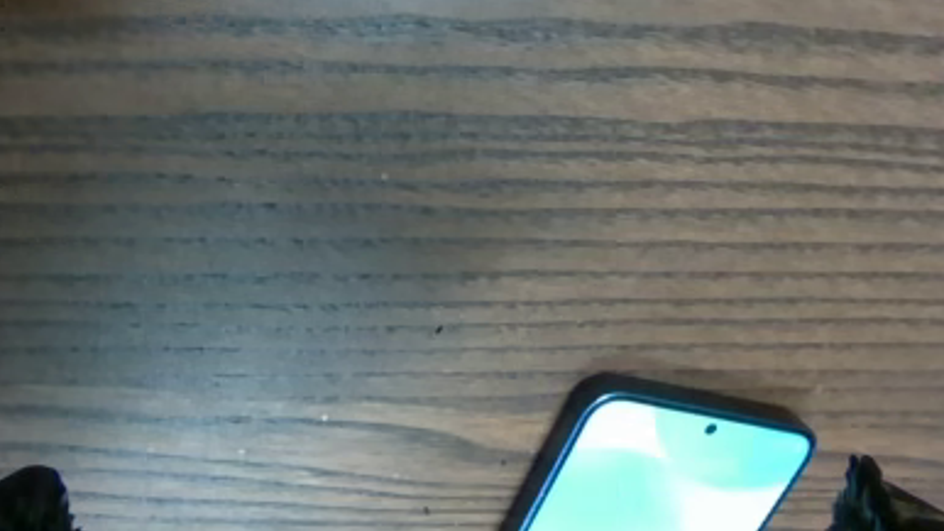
Approach-axis distance from fingertips to the phone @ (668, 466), please. Use m. Leave out the unit. 0.086
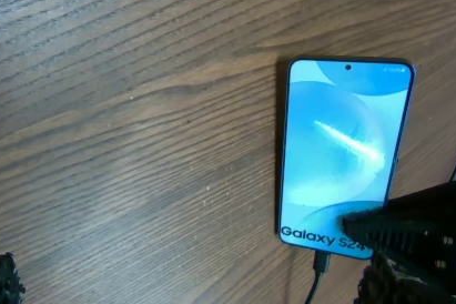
Approach-axis distance from fingertips to the phone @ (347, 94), please. Use m. Leave out the unit. 0.154
